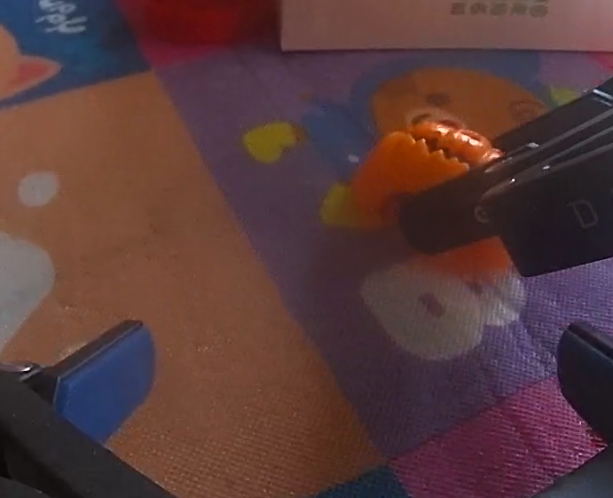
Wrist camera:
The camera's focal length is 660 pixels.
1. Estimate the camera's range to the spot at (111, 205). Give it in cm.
The spot at (111, 205) sits about 21.9 centimeters away.
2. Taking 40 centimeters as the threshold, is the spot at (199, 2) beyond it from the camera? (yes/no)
no
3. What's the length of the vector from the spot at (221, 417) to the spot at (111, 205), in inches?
About 3.5 inches.
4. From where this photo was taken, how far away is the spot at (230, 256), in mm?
Maybe 205 millimeters.
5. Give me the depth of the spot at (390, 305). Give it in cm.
I'd estimate 19.3 centimeters.
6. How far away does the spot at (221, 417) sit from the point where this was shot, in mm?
That's 167 millimeters.
